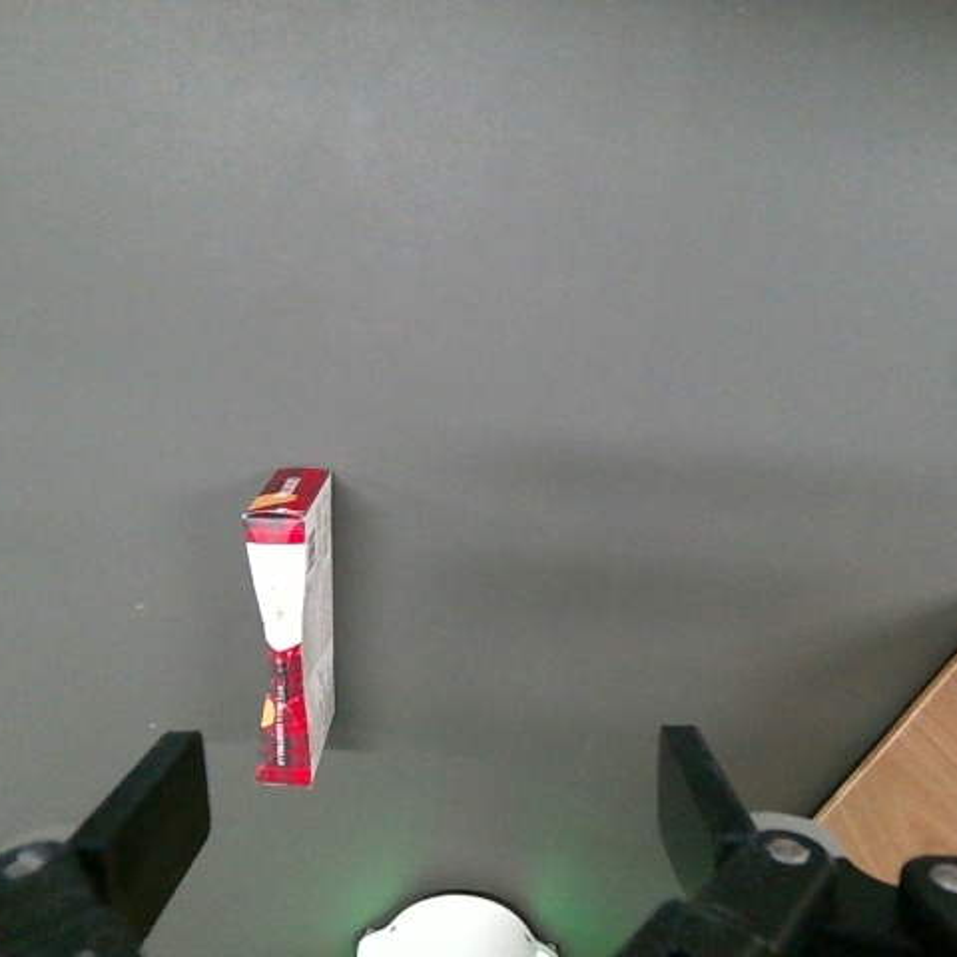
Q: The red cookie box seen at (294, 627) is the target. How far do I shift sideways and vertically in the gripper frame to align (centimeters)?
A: 11.3cm to the left and 9.8cm down.
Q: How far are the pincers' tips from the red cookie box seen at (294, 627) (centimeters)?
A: 37.4cm.
